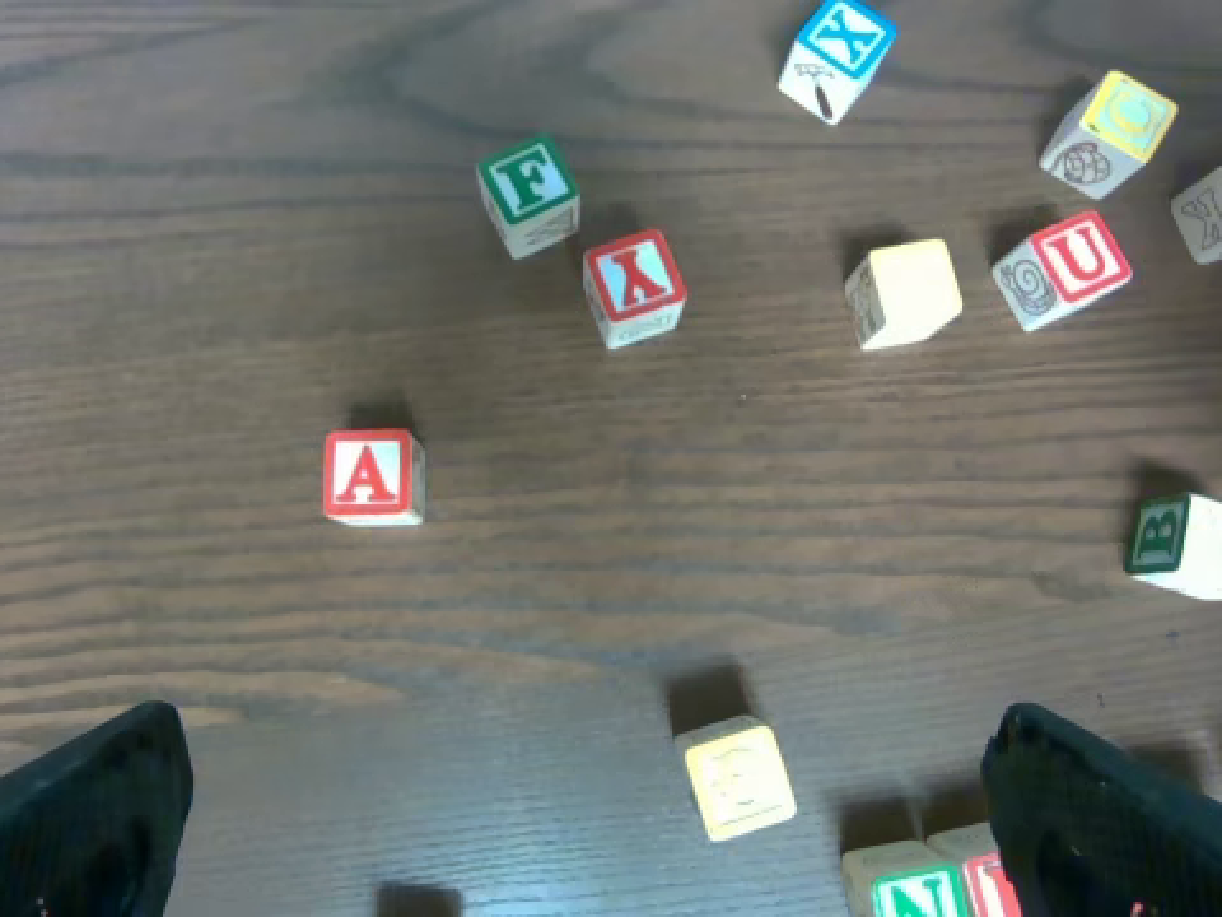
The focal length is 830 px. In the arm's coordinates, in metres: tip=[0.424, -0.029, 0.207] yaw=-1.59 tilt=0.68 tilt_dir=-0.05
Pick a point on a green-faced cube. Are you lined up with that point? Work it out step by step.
Green-faced cube: pixel (528, 182)
Where the gripper would land if lowered straight down: (559, 680)
Gap right in the image ≈ -0.014 m
Gap up in the image ≈ 0.181 m
Image right, in the arm's axes = (cos(yaw), sin(yaw)) = (cos(-1.59), sin(-1.59)) = (-0.019, -1.000)
Image up, in the arm's axes = (-sin(yaw), cos(yaw)) = (1.000, -0.019)
Move = gap right × image right + gap up × image up = -0.014 × (-0.019, -1.000) + 0.181 × (1.000, -0.019) = (0.181, 0.011) m
Target = tip + move = (0.424, -0.029) + (0.181, 0.011) = (0.605, -0.018) m
Distance to move = √(0.181² + 0.011²) = 0.181 m
Lined up (within 0.02 m)? 0.181 ≥ 0.02, so no
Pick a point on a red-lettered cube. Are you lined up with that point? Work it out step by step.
Red-lettered cube: pixel (375, 487)
Where the gripper would land if lowered straight down: (559, 680)
Gap right in the image ≈ -0.065 m
Gap up in the image ≈ 0.066 m
Image right, in the arm's axes = (cos(yaw), sin(yaw)) = (cos(-1.59), sin(-1.59)) = (-0.019, -1.000)
Image up, in the arm's axes = (-sin(yaw), cos(yaw)) = (1.000, -0.019)
Move = gap right × image right + gap up × image up = -0.065 × (-0.019, -1.000) + 0.066 × (1.000, -0.019) = (0.067, 0.064) m
Target = tip + move = (0.424, -0.029) + (0.067, 0.064) = (0.491, 0.035) m
Distance to move = √(0.067² + 0.064²) = 0.093 m
Lined up (within 0.02 m)? 0.093 ≥ 0.02, so no
